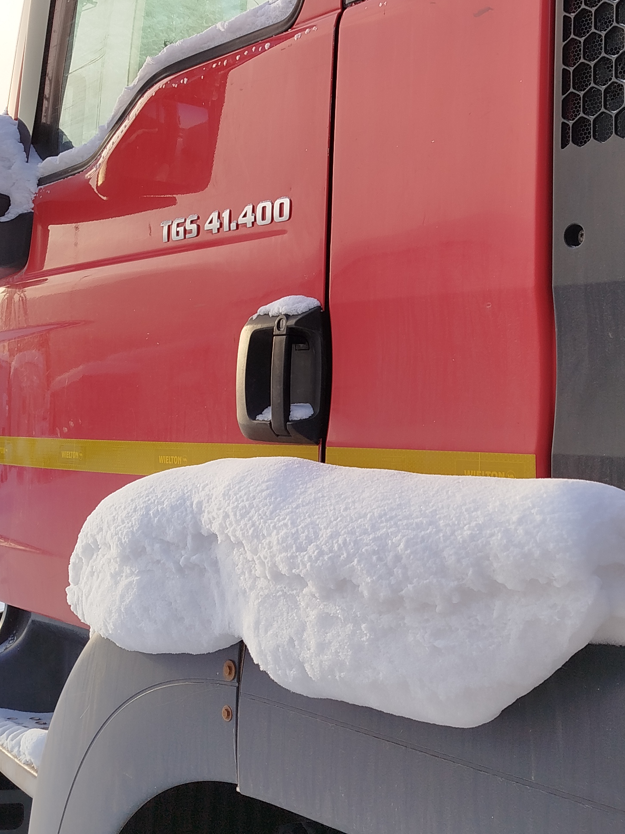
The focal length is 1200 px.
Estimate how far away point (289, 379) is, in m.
1.663
